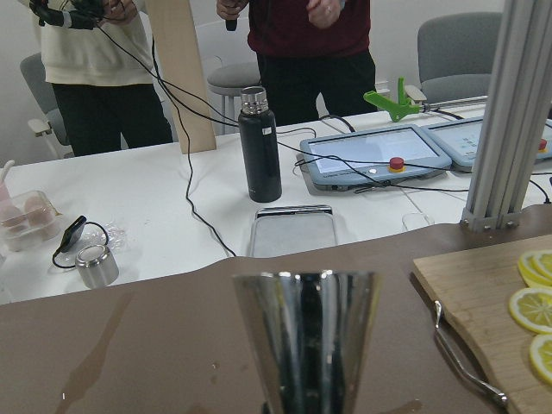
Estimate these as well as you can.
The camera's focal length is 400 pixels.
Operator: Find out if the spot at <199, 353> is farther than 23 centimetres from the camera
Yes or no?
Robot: yes
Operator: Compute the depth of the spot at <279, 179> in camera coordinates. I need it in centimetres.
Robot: Approximately 82.5 centimetres.
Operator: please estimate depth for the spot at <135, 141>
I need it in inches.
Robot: Close to 63.6 inches.
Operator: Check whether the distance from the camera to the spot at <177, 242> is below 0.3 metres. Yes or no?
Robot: no
